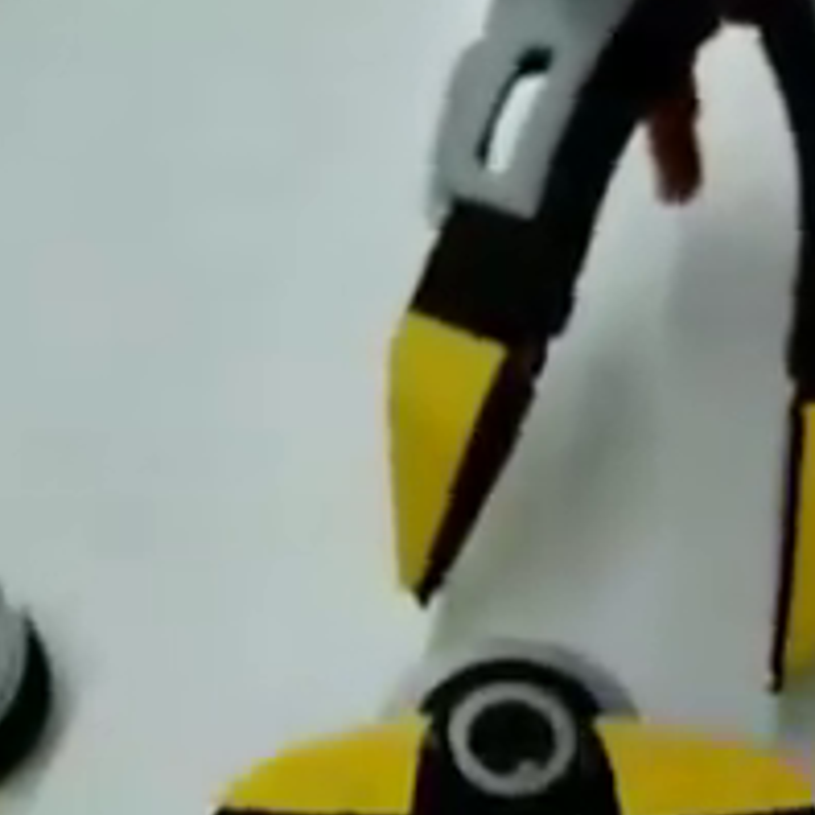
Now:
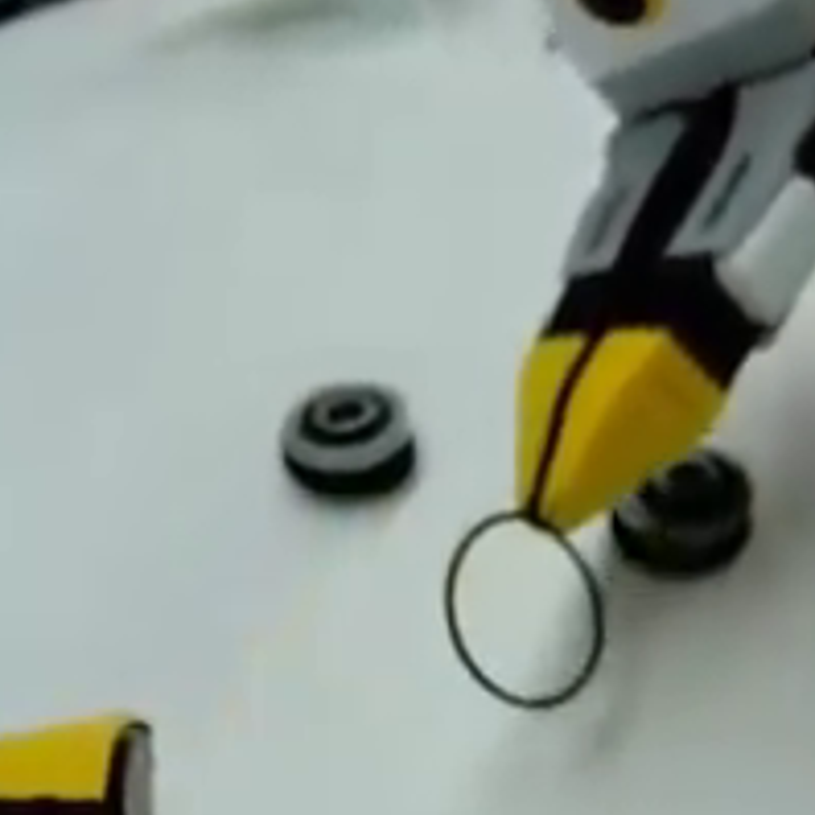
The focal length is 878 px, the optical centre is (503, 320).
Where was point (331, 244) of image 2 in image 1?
out of view
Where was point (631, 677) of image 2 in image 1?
out of view
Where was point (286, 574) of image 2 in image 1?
out of view
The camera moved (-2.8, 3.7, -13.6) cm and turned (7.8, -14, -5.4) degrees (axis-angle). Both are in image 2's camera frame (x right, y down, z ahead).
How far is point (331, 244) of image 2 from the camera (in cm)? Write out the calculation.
In image 1: out of view, so can't triangulate
Estimated depth ≈ 41.4 cm
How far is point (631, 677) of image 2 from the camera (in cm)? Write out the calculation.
In image 1: out of view, so can't triangulate
Estimated depth ≈ 20.8 cm
